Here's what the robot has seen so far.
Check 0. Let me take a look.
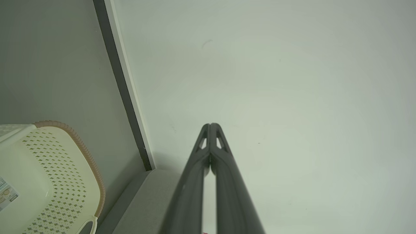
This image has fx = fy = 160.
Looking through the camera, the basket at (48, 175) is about 37 cm away.
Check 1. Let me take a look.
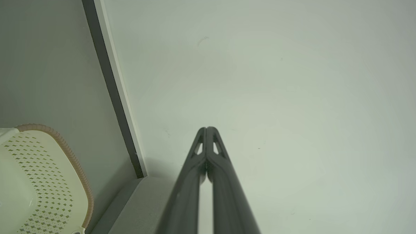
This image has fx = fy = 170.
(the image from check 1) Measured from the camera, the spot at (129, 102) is 68 cm away.
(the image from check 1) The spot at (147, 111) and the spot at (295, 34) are 56 cm apart.
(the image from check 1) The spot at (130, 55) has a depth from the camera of 57 cm.
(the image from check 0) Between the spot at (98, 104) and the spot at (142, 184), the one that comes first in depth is the spot at (98, 104).
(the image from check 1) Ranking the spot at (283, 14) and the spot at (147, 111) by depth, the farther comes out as the spot at (147, 111).
